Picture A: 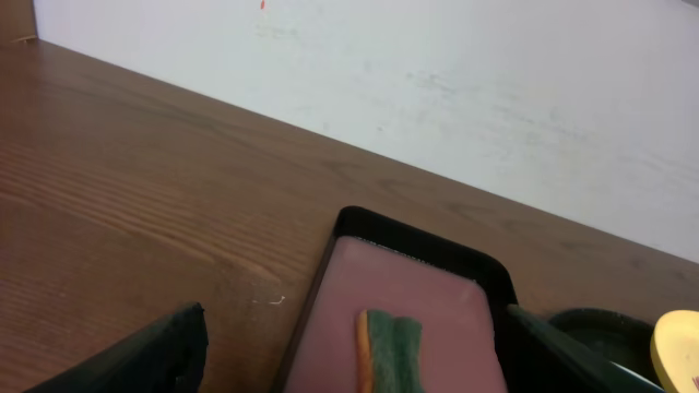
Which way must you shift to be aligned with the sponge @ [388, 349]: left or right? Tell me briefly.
Right, I think.

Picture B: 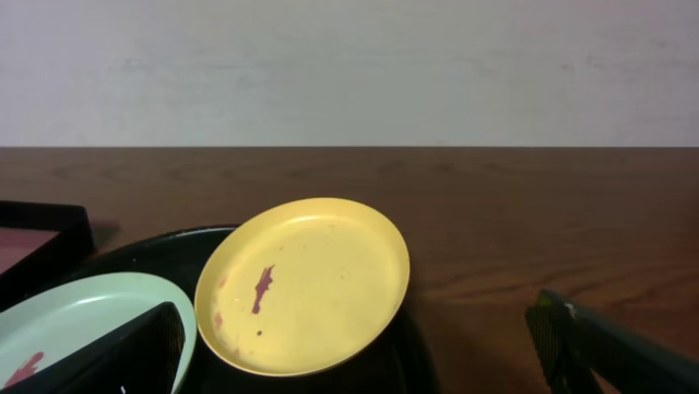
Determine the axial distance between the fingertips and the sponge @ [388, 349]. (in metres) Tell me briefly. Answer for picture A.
Approximately 0.117 metres.

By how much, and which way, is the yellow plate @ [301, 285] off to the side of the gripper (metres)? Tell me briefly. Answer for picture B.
Around 0.042 metres left.

